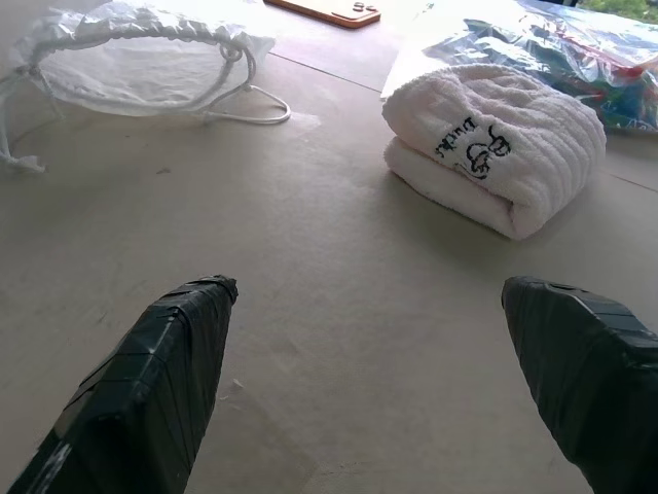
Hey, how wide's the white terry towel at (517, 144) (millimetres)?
128 mm.
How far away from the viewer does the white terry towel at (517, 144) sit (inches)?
8.8 in.
